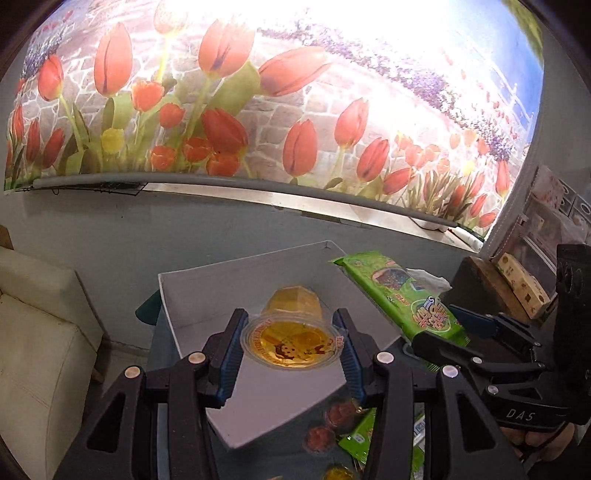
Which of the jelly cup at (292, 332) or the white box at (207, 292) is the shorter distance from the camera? The jelly cup, I think.
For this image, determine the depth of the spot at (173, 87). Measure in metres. The depth is 0.239 metres.
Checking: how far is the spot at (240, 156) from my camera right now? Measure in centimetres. 33.9 centimetres, roughly.
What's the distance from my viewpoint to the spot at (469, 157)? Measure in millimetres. Estimated at 411 millimetres.
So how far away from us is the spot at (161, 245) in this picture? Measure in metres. The camera is 0.444 metres from the spot at (161, 245).
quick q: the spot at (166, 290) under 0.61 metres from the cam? Yes.
